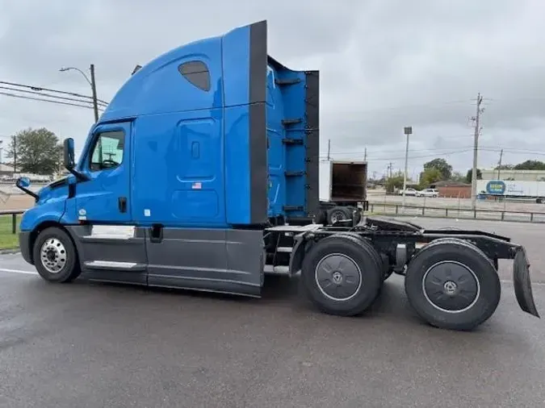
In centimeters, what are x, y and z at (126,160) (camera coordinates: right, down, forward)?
(-222, -67, 636)

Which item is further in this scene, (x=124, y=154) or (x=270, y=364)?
(x=124, y=154)

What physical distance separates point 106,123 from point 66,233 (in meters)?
1.96

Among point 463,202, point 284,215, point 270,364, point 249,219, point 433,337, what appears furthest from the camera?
point 463,202

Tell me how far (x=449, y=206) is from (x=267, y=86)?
38.1 m

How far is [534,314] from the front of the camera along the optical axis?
4.73 m

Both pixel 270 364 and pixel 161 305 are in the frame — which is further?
pixel 161 305

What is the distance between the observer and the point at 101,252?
662cm

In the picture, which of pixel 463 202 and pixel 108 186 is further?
pixel 463 202

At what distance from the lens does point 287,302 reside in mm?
5977

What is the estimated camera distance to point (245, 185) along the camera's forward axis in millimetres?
5664

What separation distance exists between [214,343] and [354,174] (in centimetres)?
1997

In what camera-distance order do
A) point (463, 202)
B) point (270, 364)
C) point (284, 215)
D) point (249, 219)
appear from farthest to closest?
point (463, 202)
point (284, 215)
point (249, 219)
point (270, 364)

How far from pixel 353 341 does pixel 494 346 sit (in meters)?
1.47

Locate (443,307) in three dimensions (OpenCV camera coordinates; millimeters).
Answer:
(2005, 1215, 4902)

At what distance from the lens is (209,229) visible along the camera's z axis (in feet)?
19.5

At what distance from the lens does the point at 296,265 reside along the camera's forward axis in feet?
18.5

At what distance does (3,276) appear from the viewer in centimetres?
764

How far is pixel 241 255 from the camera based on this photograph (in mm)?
5695

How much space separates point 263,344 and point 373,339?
1212mm

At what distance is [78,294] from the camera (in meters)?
6.37

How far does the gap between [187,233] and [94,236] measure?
172 centimetres

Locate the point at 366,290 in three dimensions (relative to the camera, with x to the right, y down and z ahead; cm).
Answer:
(116, 107, 516)
